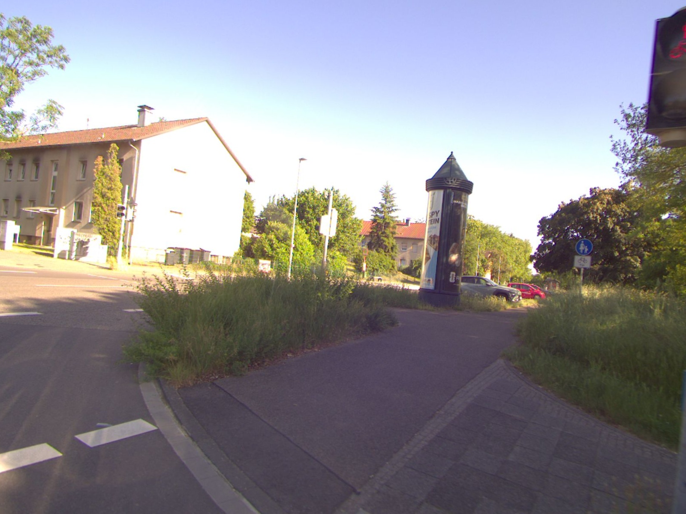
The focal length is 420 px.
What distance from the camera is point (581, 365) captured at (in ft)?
20.2

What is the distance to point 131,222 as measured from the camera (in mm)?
23250

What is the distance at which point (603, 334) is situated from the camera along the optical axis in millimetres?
6612

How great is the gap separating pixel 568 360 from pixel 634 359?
876mm

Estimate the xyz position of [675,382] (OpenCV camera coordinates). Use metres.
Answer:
(4.25, 1.54, 5.11)

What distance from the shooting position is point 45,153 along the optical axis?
3259cm

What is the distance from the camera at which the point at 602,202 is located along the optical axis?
39725mm

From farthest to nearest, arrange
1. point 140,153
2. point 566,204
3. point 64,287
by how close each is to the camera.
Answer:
point 566,204
point 140,153
point 64,287

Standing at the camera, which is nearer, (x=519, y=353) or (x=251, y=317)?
(x=251, y=317)

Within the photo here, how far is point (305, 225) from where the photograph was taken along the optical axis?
116 feet

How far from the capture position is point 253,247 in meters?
34.0

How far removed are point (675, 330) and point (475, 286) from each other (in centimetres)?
1725

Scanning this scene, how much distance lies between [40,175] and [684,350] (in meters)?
39.2

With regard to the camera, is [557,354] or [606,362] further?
[557,354]

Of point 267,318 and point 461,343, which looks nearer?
point 267,318

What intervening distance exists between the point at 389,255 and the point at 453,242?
3872 centimetres

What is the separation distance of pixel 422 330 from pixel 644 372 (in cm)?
390

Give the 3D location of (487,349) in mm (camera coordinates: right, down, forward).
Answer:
(2425, 1491, 6898)

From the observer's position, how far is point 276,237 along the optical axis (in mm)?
34313

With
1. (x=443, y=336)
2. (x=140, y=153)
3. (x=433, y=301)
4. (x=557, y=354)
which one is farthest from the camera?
(x=140, y=153)

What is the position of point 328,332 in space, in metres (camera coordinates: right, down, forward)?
(-0.22, 1.12, 6.56)

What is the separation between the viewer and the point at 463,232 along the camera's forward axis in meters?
14.8

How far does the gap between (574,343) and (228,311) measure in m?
5.31
